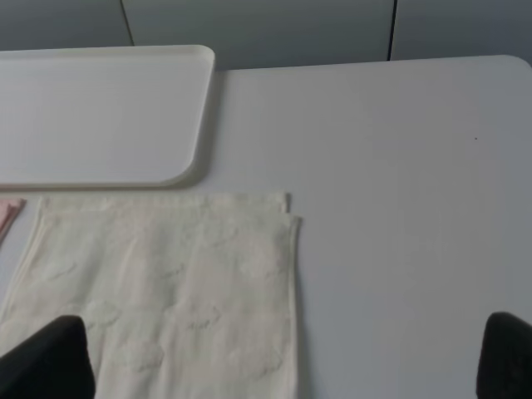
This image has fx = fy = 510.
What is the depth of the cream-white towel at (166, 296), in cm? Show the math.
Physical span ~ 24.9 cm
Edges: (7, 296), (293, 296)
Span in pixels = 293 - 7 = 286 px
Distance = focal length * physical span / span in pixels = 510 * 24.9 / 286 = 44.4 cm
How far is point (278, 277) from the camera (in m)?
0.44
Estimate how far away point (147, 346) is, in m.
0.40
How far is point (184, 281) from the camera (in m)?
0.44
